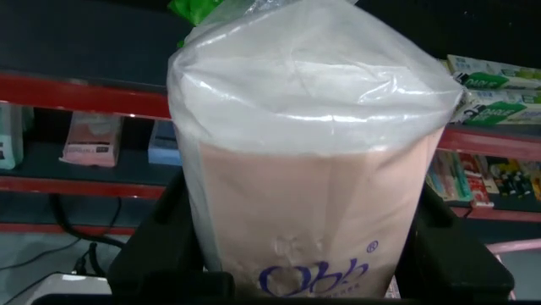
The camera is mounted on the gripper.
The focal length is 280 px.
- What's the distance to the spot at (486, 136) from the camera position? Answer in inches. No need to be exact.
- Maybe 18 inches.
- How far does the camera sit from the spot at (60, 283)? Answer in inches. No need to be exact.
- I'd say 35 inches.
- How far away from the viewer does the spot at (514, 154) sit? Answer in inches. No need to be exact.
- Looks like 19 inches.
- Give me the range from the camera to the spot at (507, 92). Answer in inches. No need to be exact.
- Roughly 17 inches.
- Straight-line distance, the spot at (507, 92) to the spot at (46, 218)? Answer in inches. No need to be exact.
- I get 52 inches.
